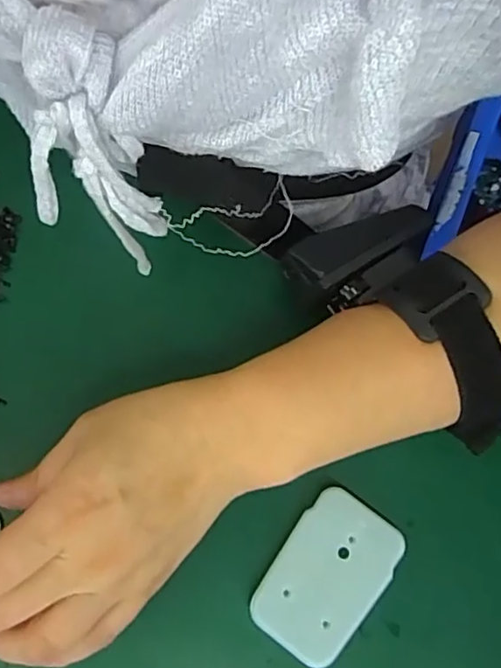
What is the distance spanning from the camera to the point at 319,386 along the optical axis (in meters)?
0.238

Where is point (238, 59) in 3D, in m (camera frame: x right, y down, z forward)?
(-0.004, -0.075, 0.167)

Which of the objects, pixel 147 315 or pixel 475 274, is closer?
pixel 475 274

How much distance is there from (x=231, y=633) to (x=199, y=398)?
0.354 ft

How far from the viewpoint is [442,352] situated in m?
0.240

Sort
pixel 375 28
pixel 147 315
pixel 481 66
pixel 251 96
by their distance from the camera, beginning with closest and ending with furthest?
pixel 375 28 → pixel 251 96 → pixel 481 66 → pixel 147 315

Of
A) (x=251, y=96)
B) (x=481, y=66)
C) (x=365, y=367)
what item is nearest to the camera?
(x=251, y=96)

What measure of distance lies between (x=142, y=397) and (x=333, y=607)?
0.402ft

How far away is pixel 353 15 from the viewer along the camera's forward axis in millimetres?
161

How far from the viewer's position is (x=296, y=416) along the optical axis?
9.32 inches

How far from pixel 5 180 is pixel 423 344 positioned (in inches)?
8.95

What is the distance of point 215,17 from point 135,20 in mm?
37

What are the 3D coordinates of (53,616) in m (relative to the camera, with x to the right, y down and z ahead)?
(-0.073, 0.105, 0.218)

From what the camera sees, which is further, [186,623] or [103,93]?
[186,623]

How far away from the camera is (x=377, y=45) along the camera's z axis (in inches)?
6.33

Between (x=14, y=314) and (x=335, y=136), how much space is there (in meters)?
0.189

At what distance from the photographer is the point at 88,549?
21.6cm

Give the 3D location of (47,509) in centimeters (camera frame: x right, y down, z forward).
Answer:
(-7.3, 6.4, 21.3)

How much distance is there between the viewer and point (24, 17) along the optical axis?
0.176 meters

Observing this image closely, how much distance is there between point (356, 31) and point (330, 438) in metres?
0.145

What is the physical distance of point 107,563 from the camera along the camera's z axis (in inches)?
8.72

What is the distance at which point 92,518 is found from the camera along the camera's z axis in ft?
0.706

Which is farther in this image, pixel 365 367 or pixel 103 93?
pixel 365 367
